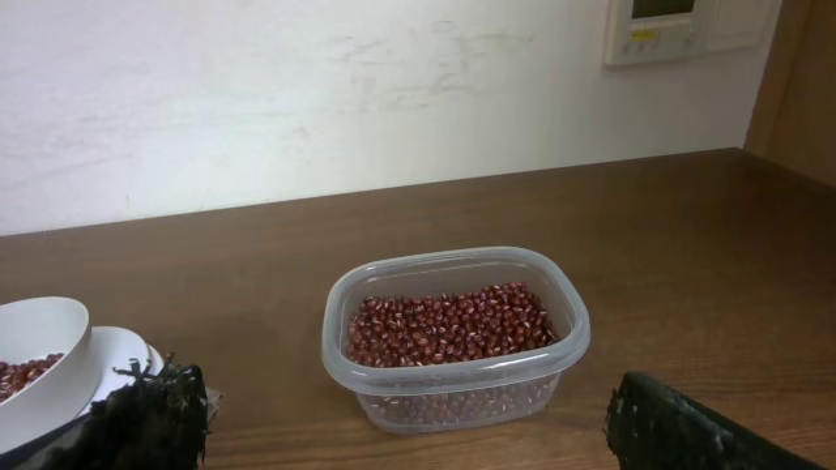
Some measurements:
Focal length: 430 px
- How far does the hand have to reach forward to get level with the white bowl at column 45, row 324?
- 170 mm
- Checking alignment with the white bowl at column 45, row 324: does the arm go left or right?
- left
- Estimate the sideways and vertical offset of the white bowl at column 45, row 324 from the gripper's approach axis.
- 262 mm left, 110 mm down
